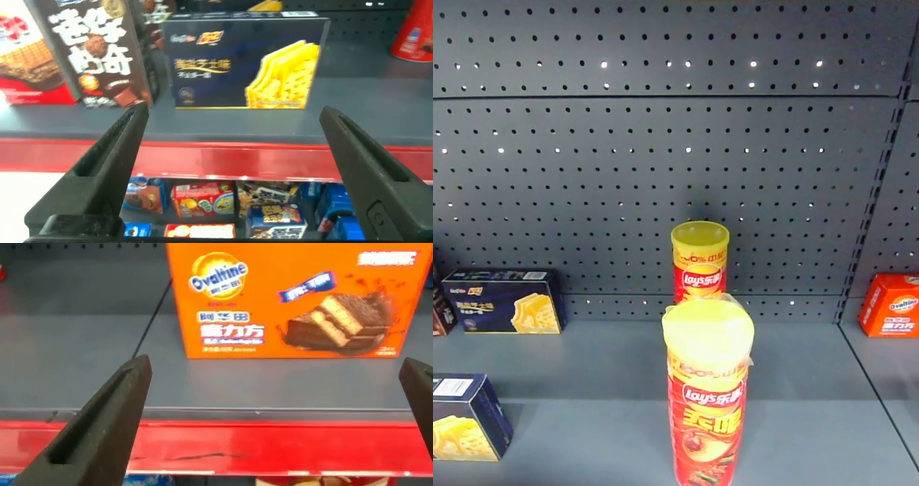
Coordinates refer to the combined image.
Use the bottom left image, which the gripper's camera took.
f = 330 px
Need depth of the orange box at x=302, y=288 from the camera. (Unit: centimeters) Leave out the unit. 24
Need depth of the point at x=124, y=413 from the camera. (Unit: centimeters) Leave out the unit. 10
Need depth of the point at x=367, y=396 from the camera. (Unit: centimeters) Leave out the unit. 24
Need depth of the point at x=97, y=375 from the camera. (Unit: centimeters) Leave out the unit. 29
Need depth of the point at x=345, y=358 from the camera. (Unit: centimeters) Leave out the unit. 27
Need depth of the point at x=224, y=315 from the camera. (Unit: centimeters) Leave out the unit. 26
